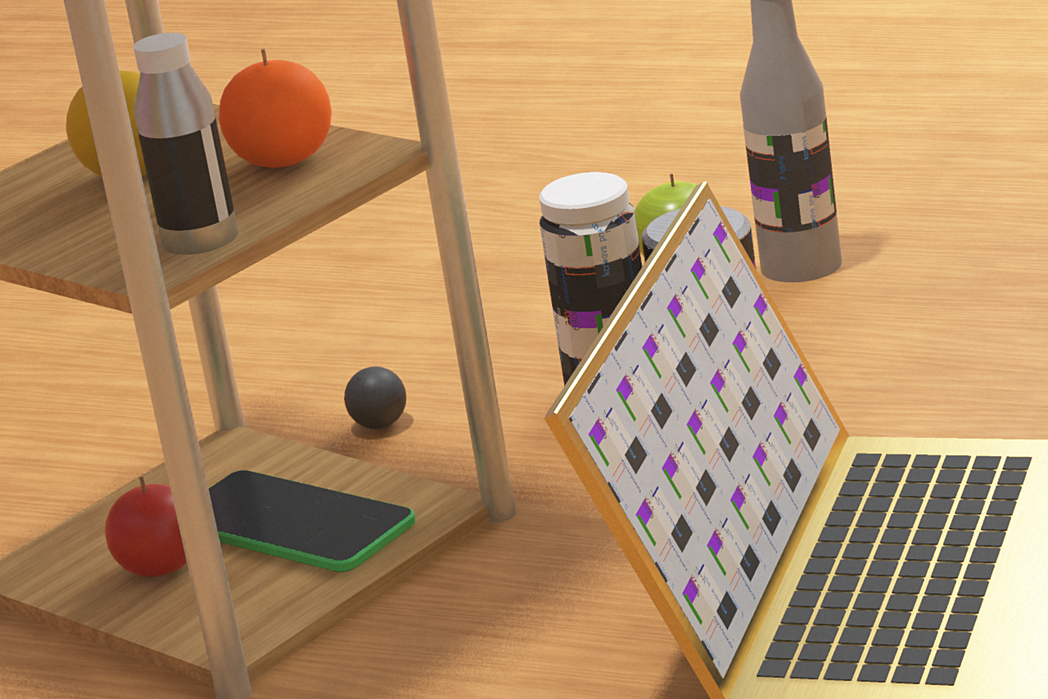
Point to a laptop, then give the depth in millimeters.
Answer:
(798, 502), 1796 millimeters

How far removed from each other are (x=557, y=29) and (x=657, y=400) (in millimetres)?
1106

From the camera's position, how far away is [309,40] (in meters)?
2.81

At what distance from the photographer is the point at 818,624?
1.69 meters

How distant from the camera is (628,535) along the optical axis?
1601mm

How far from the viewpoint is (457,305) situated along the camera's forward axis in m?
1.82

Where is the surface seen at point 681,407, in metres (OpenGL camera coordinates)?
(0.091, -0.033, -1.708)

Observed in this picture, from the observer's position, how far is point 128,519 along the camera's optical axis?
72.06 inches

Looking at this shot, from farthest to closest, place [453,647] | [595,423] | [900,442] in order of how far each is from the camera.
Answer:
[900,442] > [453,647] > [595,423]

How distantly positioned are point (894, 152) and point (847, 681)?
80.3 centimetres

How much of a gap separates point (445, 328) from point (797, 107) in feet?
1.00

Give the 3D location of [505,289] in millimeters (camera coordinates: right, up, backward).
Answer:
(-14, 45, -2215)

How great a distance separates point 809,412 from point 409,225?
1.924 ft

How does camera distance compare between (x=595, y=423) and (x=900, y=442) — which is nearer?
(x=595, y=423)

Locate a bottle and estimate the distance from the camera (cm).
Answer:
[181, 149], 165.6 cm

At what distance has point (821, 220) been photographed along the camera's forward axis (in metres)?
2.13

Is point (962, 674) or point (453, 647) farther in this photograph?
point (453, 647)

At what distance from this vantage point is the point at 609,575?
1.80 metres

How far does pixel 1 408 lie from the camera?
7.056 ft
